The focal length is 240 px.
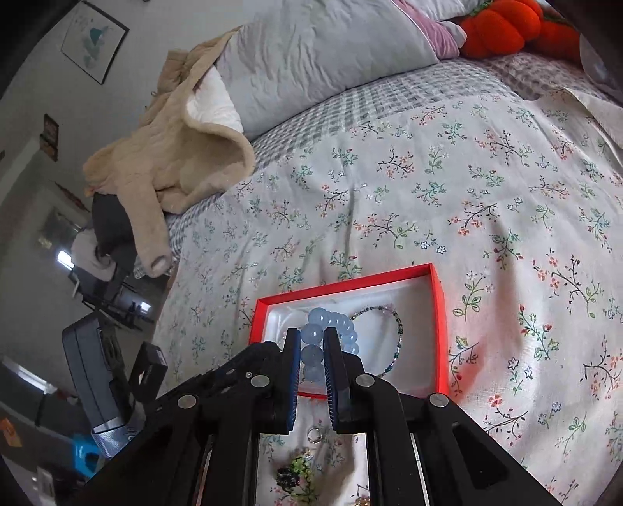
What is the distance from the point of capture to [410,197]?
10.76 inches

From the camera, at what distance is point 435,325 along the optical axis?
0.470ft

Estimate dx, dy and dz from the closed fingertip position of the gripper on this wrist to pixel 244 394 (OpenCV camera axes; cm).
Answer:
(-2.4, 0.4, -5.8)

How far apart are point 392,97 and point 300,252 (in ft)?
1.16

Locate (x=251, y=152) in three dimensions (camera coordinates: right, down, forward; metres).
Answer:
(-0.133, -0.262, 0.459)

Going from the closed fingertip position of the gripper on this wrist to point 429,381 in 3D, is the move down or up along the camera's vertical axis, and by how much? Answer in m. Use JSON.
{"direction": "down", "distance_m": 0.032}

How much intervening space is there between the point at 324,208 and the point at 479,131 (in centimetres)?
26.5

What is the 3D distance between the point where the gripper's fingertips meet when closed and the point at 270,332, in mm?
126

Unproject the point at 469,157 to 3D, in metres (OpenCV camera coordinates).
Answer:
(0.204, -0.153, 0.238)

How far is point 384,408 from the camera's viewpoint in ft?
0.21

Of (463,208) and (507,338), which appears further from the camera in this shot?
(463,208)

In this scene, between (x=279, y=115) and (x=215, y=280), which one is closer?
(x=215, y=280)

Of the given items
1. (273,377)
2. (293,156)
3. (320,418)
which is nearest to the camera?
(273,377)

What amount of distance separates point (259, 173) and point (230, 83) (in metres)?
0.43

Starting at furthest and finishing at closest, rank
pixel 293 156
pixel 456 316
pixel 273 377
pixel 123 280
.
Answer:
pixel 123 280 > pixel 293 156 > pixel 456 316 > pixel 273 377

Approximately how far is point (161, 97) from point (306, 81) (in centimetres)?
83.3

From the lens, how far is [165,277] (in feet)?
2.65

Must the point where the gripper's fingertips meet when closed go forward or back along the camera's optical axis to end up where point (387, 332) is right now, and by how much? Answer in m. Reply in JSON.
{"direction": "forward", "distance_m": 0.040}

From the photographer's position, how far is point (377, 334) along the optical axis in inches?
6.91

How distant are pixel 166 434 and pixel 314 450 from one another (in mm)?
194

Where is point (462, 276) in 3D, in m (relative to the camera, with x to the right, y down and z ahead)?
(0.134, 0.002, 0.186)

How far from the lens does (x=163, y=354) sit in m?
0.46

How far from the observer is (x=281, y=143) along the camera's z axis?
49.0 centimetres

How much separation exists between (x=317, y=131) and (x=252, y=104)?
1.007ft

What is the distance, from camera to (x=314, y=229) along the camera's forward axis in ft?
1.17

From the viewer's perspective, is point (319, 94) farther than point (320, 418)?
Yes

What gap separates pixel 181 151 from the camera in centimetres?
73.3
